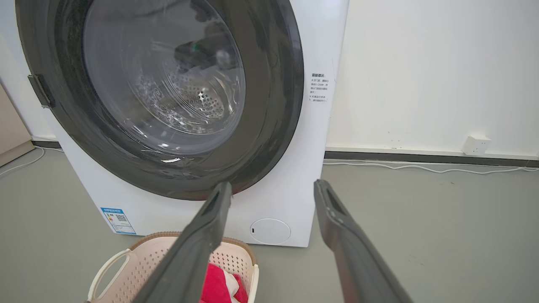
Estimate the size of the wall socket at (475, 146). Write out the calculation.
Physical size ≈ 14.2 cm
Endpoints: (471, 155), (482, 133)
Size in pixels = √((482 − 471)² + (155 − 133)²) = 25 px
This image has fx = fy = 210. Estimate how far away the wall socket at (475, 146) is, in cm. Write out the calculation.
Distance = focal length × physical size / size in pixels = 210 × 14.2 / 25 = 119.3 cm
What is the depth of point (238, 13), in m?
0.308
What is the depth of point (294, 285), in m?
0.578
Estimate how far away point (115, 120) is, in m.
0.461
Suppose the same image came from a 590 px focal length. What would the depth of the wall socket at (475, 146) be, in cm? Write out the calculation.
Distance = focal length × physical size / size in pixels = 590 × 14.2 / 25 = 335.1 cm
